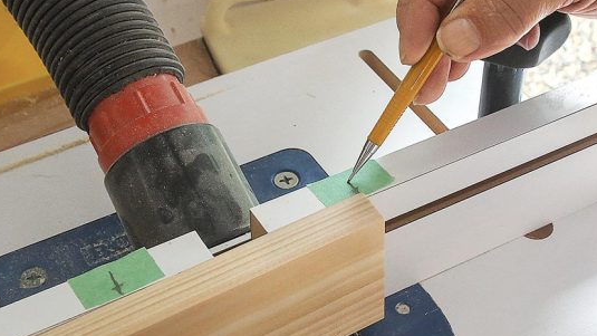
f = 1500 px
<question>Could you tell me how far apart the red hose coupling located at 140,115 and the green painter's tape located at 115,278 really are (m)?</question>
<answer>About 0.109 metres, straight-line.</answer>
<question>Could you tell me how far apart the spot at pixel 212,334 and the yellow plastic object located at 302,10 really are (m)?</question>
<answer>About 0.462 metres, straight-line.</answer>
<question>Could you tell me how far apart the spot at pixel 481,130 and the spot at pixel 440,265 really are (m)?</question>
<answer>About 0.080 metres, straight-line.</answer>
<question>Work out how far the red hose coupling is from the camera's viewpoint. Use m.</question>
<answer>Its depth is about 0.771 metres.</answer>
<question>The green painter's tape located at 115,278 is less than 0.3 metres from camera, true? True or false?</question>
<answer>false</answer>
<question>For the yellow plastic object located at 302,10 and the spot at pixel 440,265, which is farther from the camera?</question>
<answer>It's the yellow plastic object located at 302,10.</answer>
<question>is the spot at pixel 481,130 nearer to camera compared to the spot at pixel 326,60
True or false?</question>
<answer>true</answer>
